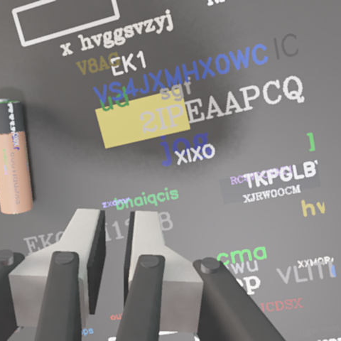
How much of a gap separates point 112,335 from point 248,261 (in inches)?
3.16

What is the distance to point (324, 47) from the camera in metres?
0.157

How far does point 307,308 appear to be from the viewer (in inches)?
7.18

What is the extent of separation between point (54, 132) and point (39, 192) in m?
0.031

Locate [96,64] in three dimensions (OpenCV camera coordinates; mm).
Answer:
(-32, -47, 167)

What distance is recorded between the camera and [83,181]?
0.587 feet

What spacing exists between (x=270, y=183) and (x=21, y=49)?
126mm

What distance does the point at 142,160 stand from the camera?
17.4 centimetres

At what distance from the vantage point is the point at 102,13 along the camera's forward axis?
0.162 meters

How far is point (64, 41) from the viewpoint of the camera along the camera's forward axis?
6.52 inches

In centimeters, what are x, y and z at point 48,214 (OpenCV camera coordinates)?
(-5.9, 2.1, 18.4)

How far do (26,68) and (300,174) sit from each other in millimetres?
130

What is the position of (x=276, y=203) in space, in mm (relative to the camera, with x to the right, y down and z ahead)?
(47, 15, 173)

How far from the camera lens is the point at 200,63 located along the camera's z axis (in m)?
0.163

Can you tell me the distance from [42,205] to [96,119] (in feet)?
0.168

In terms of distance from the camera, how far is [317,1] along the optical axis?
6.05 inches

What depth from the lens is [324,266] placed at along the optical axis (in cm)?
17.7
